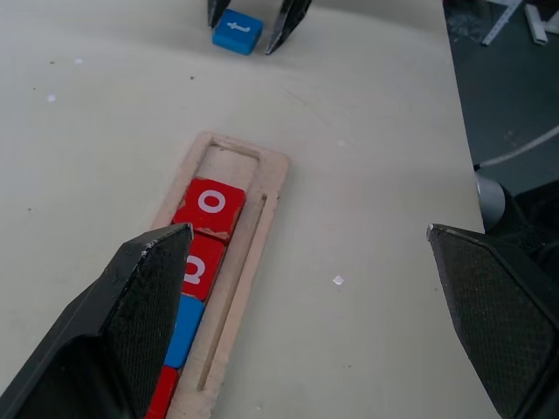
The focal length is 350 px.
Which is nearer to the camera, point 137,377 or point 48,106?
point 137,377

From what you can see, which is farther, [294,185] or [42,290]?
[294,185]

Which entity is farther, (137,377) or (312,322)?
(312,322)

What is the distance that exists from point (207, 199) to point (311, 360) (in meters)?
0.10

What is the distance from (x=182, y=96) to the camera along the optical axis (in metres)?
0.23

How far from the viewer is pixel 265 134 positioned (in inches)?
8.88

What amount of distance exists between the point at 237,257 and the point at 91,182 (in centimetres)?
9.3

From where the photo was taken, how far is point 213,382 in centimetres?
15.5

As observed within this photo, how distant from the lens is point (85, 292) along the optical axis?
66mm

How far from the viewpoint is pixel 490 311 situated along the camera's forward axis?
72 millimetres

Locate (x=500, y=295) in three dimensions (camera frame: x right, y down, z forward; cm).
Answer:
(4.5, 1.7, 7.0)

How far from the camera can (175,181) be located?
19.9cm

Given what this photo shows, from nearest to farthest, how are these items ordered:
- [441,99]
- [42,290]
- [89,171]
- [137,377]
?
1. [137,377]
2. [42,290]
3. [89,171]
4. [441,99]

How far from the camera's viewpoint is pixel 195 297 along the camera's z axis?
0.17 metres

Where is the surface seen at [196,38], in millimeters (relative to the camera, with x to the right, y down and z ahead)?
(-61, -127, 252)

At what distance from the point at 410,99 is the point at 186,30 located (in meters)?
0.18

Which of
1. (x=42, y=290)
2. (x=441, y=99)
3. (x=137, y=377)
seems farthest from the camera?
(x=441, y=99)

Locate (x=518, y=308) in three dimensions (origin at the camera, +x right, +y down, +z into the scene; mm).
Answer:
(45, 19, 65)

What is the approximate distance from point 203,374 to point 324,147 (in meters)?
0.15

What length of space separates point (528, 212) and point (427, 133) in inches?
7.31

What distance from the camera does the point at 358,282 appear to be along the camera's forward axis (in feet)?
0.63

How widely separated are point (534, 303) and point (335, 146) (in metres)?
0.18

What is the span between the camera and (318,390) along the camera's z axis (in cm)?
16.4
